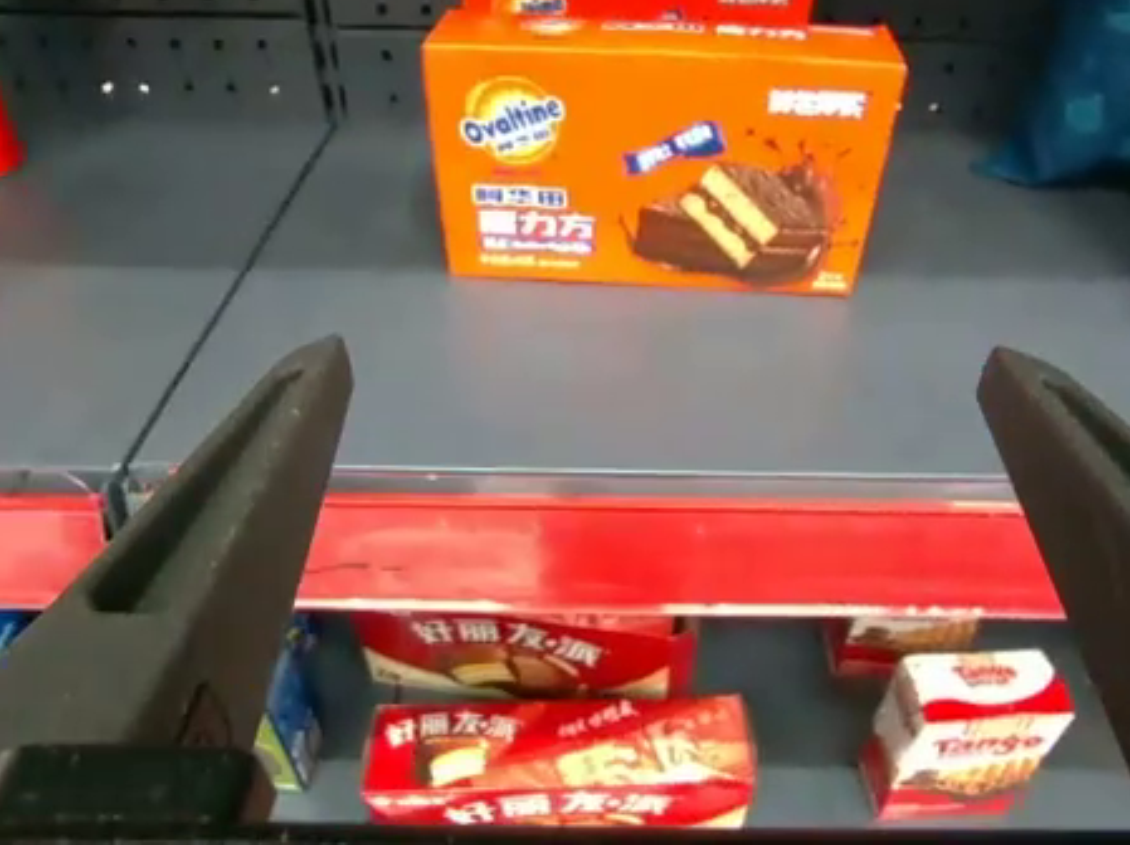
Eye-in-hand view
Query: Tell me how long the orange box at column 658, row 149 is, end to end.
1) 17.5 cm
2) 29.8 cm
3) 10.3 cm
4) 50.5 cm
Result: 1
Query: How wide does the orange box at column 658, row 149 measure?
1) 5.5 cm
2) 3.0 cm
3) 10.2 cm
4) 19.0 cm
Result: 3
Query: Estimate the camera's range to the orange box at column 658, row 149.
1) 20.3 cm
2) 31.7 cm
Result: 2
